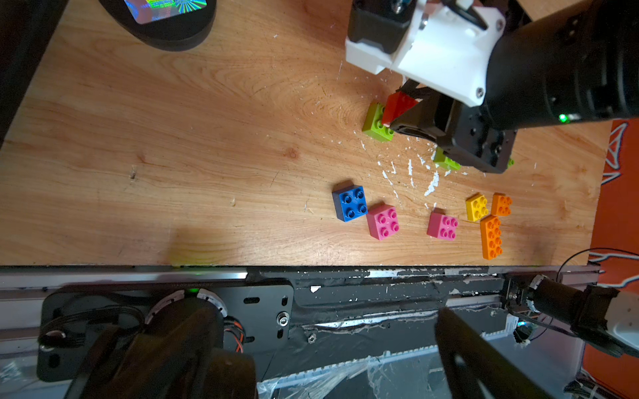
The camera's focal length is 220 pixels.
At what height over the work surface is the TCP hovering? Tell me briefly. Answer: The tips are 15.4 centimetres up.
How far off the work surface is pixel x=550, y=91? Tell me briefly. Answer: Its height is 17.1 centimetres.
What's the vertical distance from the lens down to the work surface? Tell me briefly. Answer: The camera is at 23.7 centimetres.
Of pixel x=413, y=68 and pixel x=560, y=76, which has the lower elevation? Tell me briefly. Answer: Pixel x=413, y=68 is lower.
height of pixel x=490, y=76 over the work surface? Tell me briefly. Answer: Its height is 14.4 centimetres.
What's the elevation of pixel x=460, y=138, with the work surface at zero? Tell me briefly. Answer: It's 13.2 centimetres up.
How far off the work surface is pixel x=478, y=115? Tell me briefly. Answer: Its height is 13.4 centimetres.
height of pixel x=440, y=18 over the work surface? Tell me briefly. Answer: It's 14.2 centimetres up.
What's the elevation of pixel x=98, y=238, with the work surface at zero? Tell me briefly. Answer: Its height is 0.0 centimetres.
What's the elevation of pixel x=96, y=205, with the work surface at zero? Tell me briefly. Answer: Its height is 0.0 centimetres.
